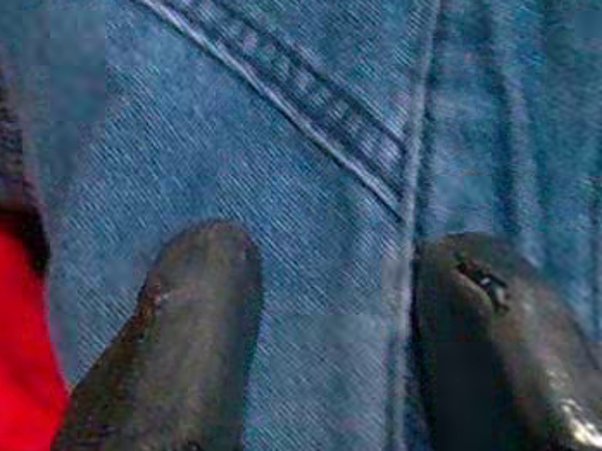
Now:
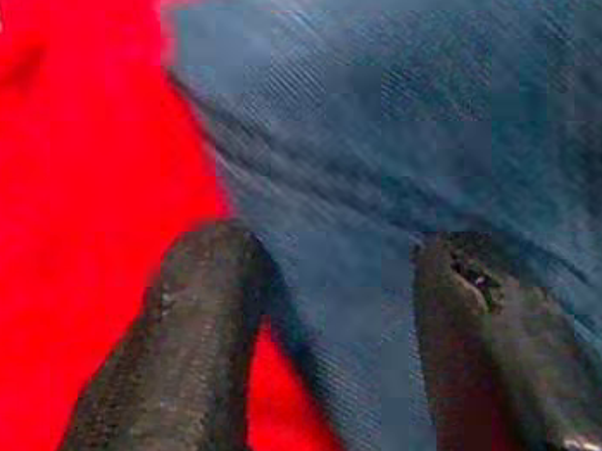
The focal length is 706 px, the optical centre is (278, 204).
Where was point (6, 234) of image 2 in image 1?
out of view
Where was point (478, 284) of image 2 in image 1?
on the gripper
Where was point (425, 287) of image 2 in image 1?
on the gripper
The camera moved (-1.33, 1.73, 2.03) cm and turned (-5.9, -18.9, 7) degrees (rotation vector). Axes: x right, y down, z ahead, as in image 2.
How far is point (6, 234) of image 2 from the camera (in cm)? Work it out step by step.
Match in image 1: out of view, so can't triangulate
Depth by eye ≈ 29.2 cm
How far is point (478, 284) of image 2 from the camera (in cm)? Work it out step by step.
Match in image 1: it moves with the camera, so can't triangulate
Depth by eye ≈ 7.8 cm
